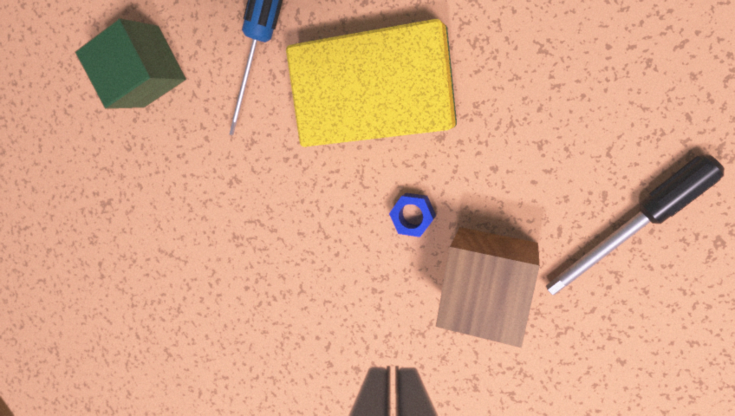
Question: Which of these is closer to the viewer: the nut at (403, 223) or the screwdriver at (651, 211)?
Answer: That would be the screwdriver.

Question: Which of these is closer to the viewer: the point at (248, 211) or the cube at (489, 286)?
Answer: That would be the cube at (489, 286).

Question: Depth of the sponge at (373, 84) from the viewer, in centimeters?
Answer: Close to 34 centimeters.

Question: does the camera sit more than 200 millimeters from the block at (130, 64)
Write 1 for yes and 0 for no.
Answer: 1

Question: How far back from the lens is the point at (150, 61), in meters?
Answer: 0.37 meters.

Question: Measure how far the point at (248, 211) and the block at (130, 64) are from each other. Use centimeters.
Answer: I'd say 13 centimeters.

